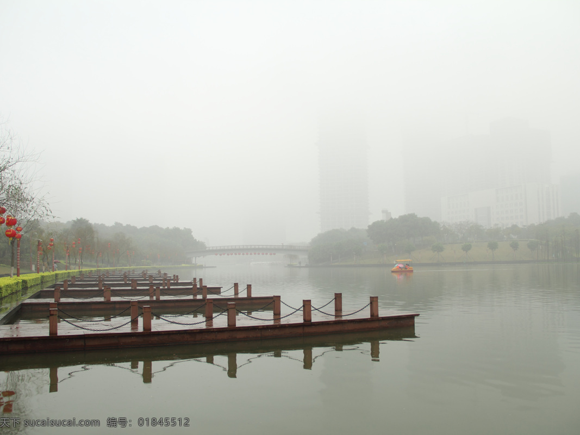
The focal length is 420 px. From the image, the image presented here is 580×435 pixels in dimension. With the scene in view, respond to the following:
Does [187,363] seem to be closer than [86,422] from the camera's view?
No

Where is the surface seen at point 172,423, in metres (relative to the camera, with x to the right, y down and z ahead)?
(-2.49, 4.36, 9.04)

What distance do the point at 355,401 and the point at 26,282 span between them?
30.8 meters

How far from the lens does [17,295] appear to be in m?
27.3

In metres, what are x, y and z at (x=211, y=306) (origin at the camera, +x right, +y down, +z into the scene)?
(-3.37, 3.82, 18.27)

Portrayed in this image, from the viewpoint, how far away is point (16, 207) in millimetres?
27906

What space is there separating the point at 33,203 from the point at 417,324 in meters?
31.4

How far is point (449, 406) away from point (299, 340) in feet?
25.2

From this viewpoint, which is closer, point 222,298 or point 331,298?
point 222,298

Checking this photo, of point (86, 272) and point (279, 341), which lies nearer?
point (279, 341)

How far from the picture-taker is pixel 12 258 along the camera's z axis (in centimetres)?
3553

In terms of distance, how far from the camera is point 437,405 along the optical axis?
968 centimetres

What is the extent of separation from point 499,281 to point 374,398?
42004 mm

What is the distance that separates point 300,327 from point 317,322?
726mm

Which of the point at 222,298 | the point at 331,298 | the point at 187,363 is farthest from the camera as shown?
the point at 331,298

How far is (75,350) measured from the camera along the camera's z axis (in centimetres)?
1467

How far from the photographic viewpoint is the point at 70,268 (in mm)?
80324

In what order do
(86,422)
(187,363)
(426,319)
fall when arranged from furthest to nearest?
(426,319) → (187,363) → (86,422)

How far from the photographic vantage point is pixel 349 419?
9079 mm

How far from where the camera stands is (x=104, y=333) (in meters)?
15.1

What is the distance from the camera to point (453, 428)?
28.0ft

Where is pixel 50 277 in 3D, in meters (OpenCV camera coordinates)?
(-23.65, 5.96, 42.52)

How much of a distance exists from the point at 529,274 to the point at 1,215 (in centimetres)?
5951
